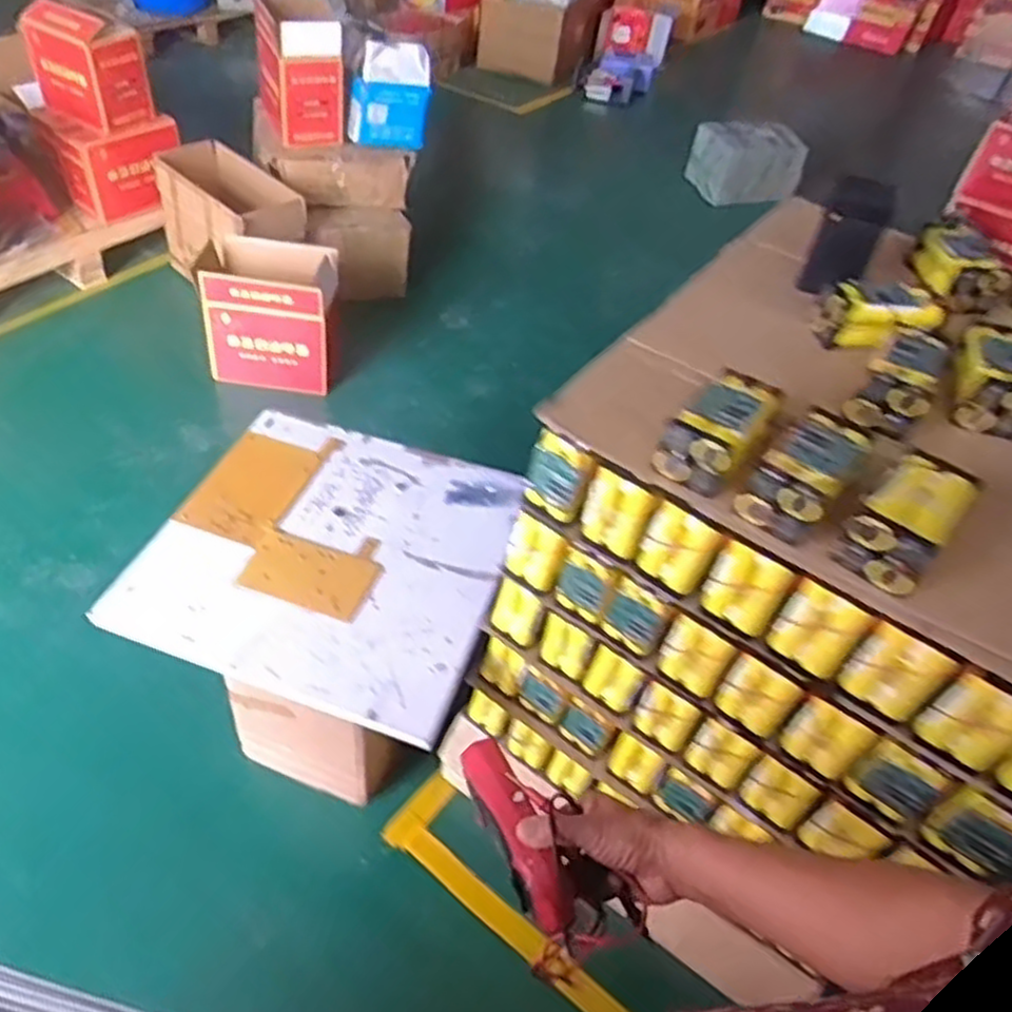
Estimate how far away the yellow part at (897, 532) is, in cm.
80.2
